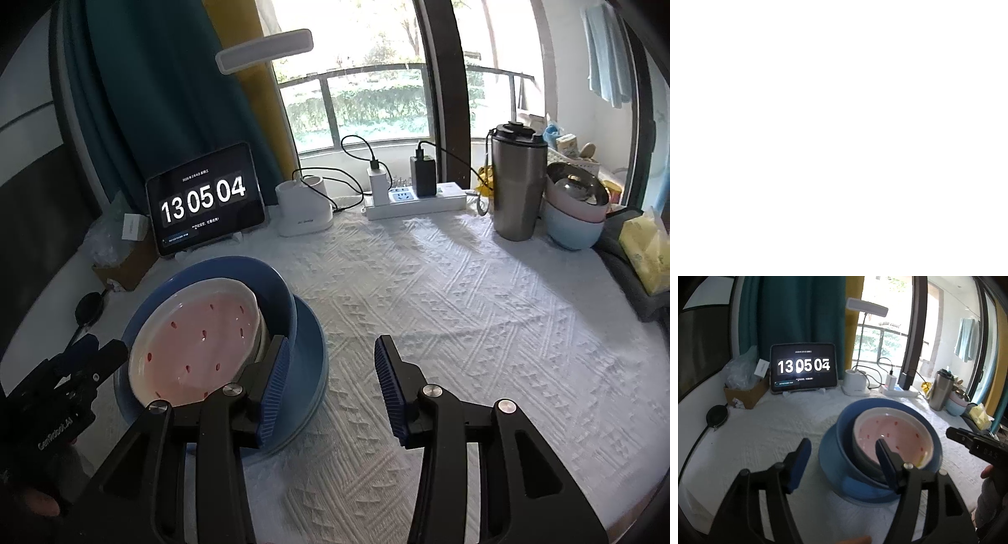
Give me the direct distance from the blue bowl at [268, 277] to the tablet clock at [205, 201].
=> 356 mm
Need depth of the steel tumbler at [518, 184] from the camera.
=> 263 mm
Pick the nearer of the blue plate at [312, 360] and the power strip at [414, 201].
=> The blue plate
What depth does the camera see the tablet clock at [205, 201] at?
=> 450 mm
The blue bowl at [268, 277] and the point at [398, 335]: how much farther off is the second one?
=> 57 mm
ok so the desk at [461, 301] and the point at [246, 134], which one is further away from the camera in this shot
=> The point at [246, 134]
